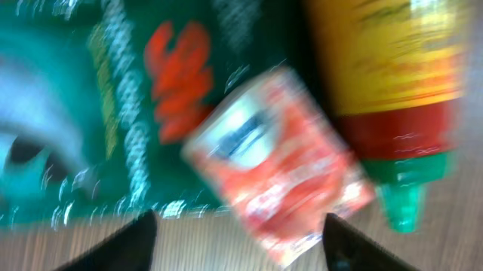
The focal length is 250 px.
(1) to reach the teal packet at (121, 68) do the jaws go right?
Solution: No
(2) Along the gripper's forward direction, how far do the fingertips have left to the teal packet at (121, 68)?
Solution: 61mm
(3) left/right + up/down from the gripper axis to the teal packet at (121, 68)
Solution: Left 63mm; up 50mm
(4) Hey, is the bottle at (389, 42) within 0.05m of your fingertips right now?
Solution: No
